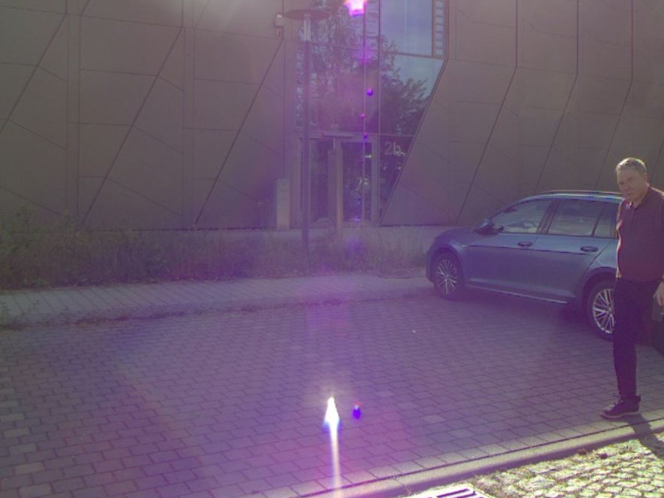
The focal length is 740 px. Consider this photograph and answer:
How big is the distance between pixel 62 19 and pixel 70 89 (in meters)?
1.55

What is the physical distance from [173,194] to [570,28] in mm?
14703

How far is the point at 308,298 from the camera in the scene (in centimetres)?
934

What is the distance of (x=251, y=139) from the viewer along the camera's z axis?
19387 millimetres

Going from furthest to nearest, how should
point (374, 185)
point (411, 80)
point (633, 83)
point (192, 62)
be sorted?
point (411, 80)
point (633, 83)
point (374, 185)
point (192, 62)

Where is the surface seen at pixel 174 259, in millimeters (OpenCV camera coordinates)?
(-2331, 133, 11196)

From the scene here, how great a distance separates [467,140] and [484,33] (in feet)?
11.0

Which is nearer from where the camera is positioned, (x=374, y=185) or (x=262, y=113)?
(x=262, y=113)

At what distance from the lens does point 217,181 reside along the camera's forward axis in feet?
62.5

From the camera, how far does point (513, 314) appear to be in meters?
8.80

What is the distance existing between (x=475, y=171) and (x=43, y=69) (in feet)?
42.0

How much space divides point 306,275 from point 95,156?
28.1ft

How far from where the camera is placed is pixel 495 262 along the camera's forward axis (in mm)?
9027

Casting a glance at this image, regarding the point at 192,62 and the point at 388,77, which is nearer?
the point at 192,62

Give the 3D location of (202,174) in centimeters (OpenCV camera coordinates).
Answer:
(-328, -185, 1890)

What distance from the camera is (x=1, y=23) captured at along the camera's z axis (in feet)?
53.9

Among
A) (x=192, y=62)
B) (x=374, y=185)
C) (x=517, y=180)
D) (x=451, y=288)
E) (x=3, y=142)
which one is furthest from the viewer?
(x=517, y=180)

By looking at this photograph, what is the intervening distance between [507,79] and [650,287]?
62.7 ft

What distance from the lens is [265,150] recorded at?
19.6m

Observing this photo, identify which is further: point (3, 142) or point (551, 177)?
point (551, 177)

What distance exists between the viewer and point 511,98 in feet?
77.1

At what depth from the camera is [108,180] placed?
701 inches

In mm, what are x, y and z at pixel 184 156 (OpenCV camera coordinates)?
(-3686, -2249, 18598)
